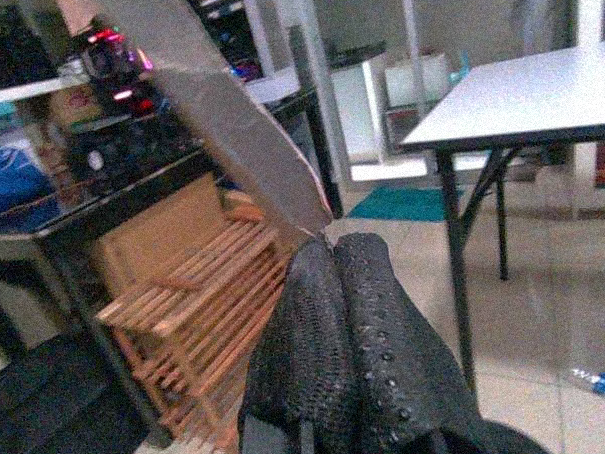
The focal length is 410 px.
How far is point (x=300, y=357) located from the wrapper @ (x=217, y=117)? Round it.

About 7 centimetres

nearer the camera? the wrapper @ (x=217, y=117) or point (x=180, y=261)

The wrapper @ (x=217, y=117)

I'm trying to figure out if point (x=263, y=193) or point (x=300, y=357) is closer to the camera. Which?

Point (x=300, y=357)

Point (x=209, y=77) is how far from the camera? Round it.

About 10 centimetres

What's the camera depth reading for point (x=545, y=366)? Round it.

About 104 centimetres

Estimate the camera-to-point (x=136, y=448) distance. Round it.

About 109 centimetres

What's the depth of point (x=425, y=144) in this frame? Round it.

About 70 centimetres

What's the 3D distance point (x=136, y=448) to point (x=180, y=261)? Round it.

About 51 centimetres

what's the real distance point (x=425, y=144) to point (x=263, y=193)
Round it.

About 65 centimetres

